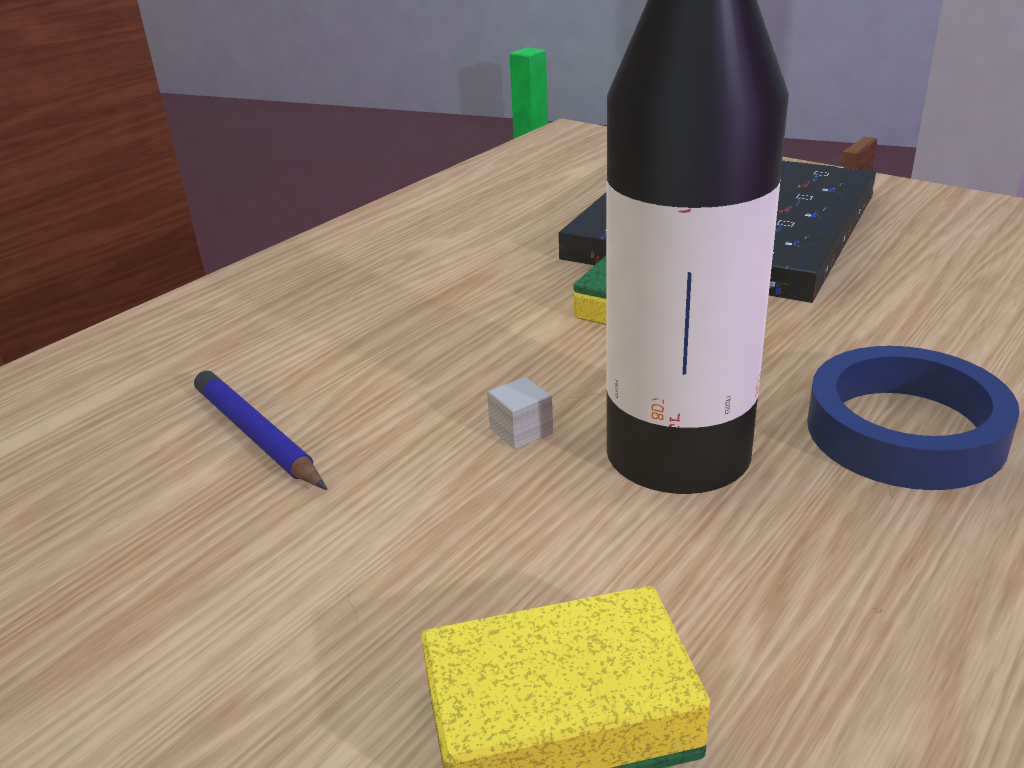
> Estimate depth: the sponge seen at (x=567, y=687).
Its depth is about 331 millimeters.
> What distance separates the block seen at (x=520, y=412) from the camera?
It's about 495 millimeters away.
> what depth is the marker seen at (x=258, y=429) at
Close to 511 millimeters.
